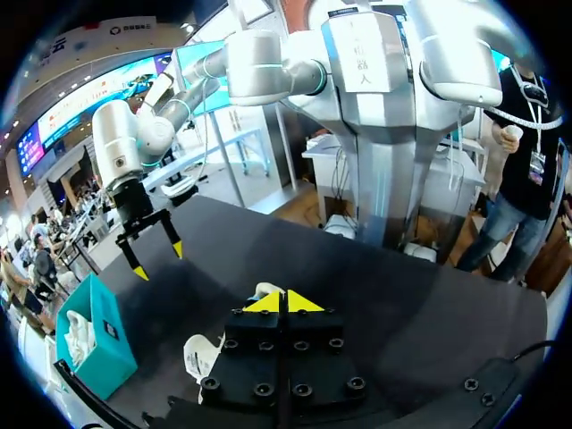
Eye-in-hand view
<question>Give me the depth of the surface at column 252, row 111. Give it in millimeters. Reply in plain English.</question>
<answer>Along the camera's viewing axis, the surface at column 252, row 111 is 2858 millimeters out.</answer>
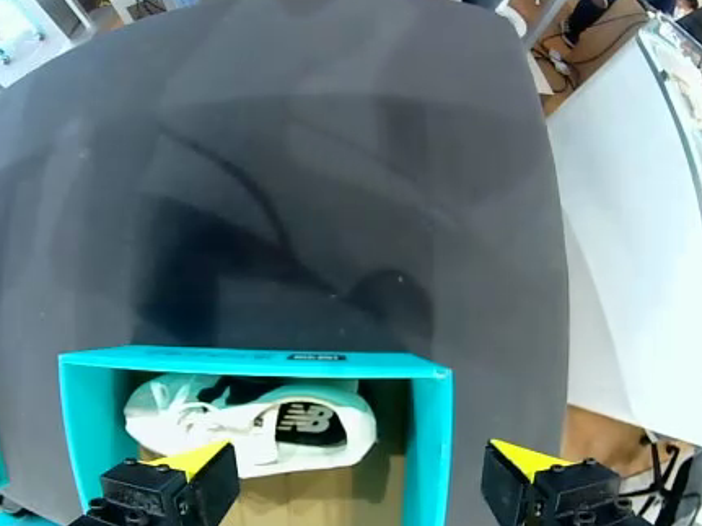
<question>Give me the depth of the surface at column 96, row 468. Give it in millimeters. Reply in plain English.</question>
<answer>Along the camera's viewing axis, the surface at column 96, row 468 is 251 millimeters out.</answer>
